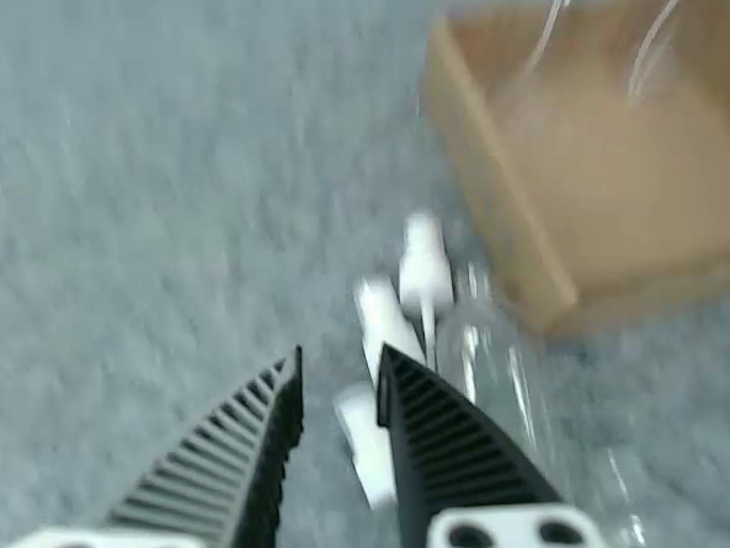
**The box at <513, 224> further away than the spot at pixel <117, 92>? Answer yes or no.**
no

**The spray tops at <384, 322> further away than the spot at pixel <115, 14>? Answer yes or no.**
no

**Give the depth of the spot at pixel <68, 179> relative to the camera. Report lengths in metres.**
0.294 m

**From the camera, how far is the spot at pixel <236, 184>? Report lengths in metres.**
0.294 m

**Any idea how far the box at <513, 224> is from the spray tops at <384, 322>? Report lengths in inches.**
2.8 in

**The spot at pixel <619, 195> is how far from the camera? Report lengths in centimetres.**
29.4 cm

